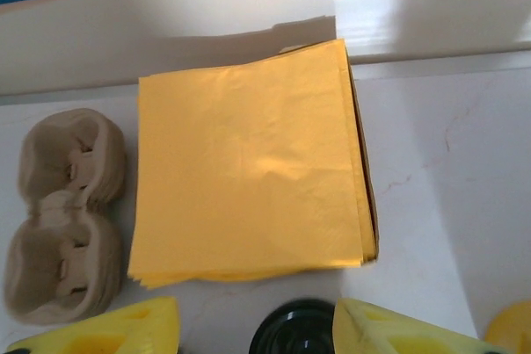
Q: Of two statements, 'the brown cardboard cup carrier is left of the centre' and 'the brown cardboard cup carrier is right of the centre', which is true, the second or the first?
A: the first
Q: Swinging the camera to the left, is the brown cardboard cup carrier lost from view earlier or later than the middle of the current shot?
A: later
